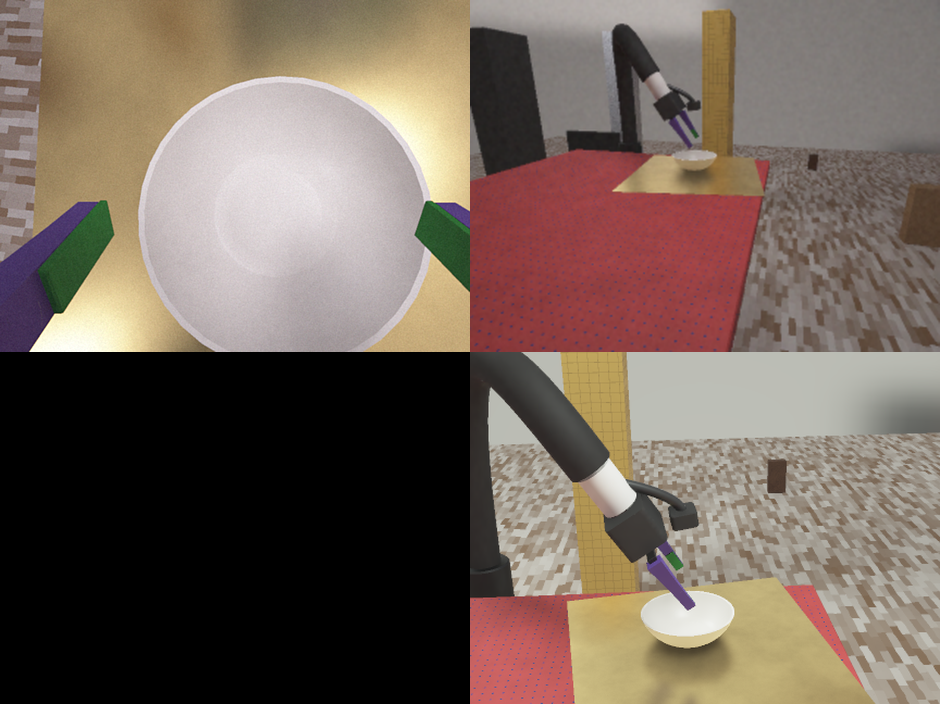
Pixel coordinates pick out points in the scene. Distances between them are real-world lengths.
Tell me how far it is between the spot at 216,321 and the spot at 10,36. Tell me briefly.
Somewhere around 148.2 cm.
Quick sanity check: the bowl @ 284,220 more than 30 cm out from the camera?
no
I'd like the distance from the camera to the spot at 67,9. Tell me briefly.
20.2 cm or so.
